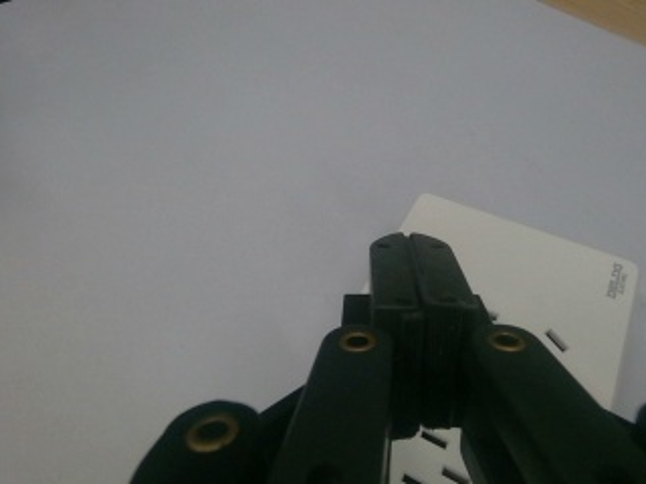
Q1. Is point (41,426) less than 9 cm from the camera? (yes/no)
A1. no

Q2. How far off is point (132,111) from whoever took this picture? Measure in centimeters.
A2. 28 cm

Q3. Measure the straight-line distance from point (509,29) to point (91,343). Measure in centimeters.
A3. 31 cm

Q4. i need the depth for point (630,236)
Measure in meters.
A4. 0.19 m

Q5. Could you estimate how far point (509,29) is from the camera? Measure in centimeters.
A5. 30 cm

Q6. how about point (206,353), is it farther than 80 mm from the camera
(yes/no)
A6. yes

